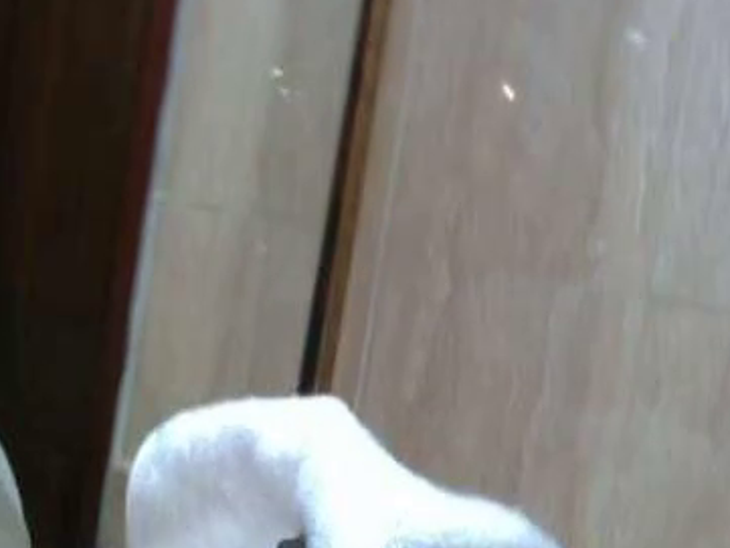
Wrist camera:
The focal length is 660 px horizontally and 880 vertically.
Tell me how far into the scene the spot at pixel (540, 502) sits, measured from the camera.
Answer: 627 millimetres
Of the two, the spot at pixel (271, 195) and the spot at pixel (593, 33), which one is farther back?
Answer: the spot at pixel (271, 195)
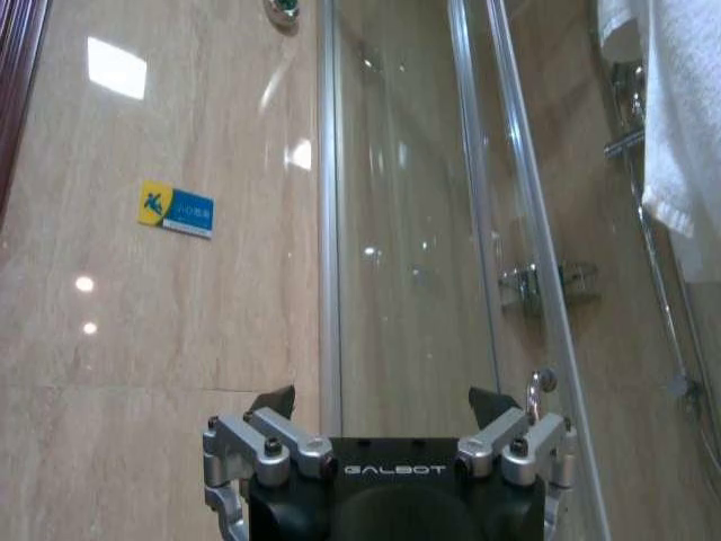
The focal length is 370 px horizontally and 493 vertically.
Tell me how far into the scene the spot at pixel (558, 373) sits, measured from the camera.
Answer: 423 millimetres
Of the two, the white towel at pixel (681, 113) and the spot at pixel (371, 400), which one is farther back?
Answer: the spot at pixel (371, 400)
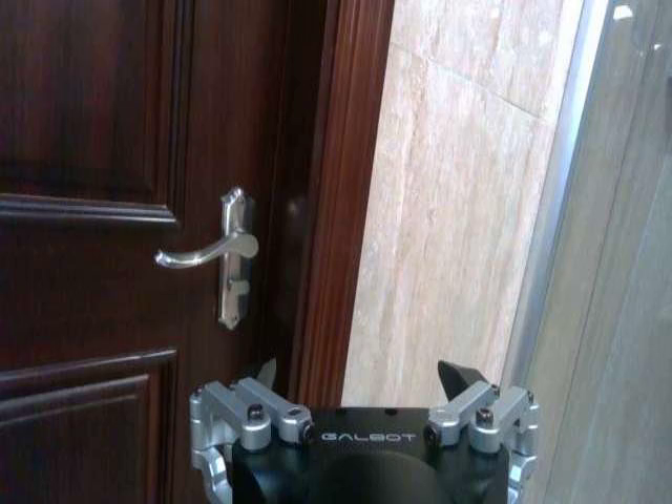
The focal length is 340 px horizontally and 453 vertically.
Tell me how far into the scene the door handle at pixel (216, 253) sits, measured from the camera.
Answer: 407 millimetres
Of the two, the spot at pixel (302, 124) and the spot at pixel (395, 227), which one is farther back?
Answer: the spot at pixel (395, 227)
